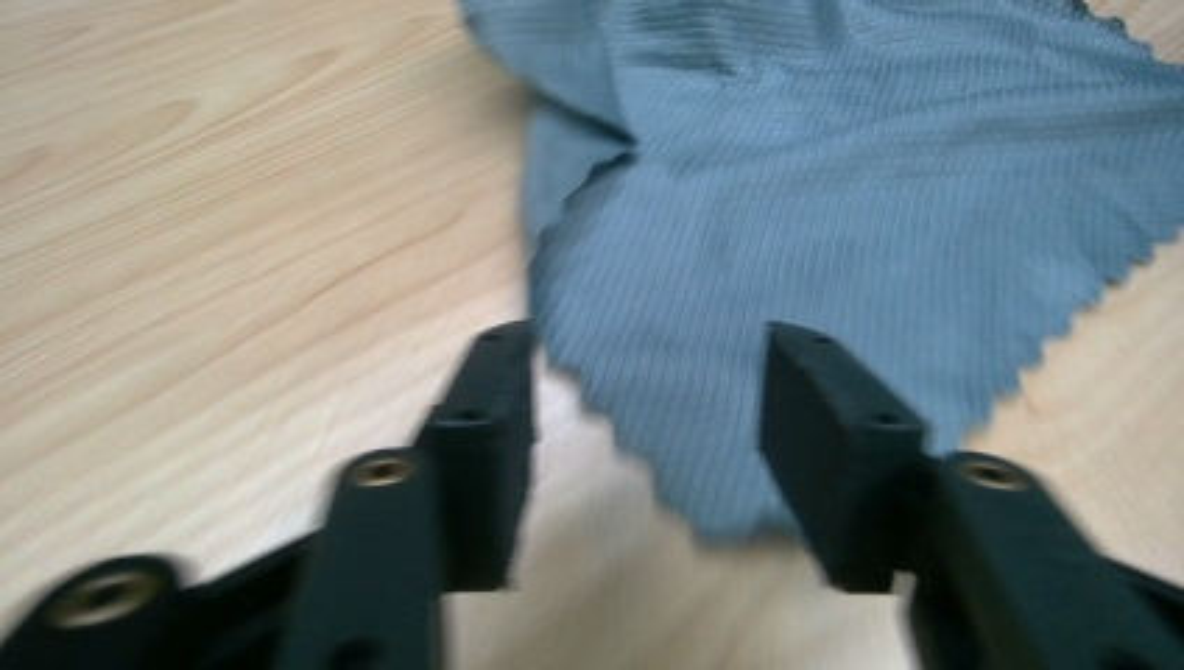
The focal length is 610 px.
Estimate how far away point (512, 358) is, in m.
0.089
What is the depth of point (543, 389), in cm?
14.3
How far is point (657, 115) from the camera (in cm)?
19.5
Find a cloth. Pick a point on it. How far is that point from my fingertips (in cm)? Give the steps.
Where the fingertips would meet: pixel (644, 375), depth ~ 11.4 cm
Cloth: pixel (839, 210), depth ~ 17.3 cm
Ahead = object depth - fingertip depth = 17.3 - 11.4 = 5.9 cm
Right of the fingertips ~ 6.1 cm
Down from the fingertips ~ -4.3 cm
Straight-line distance = sqrt(ahead**2 + right**2 + down**2) = sqrt(5.9**2 + 6.1**2 + (-4.3)**2) = 9.5 cm
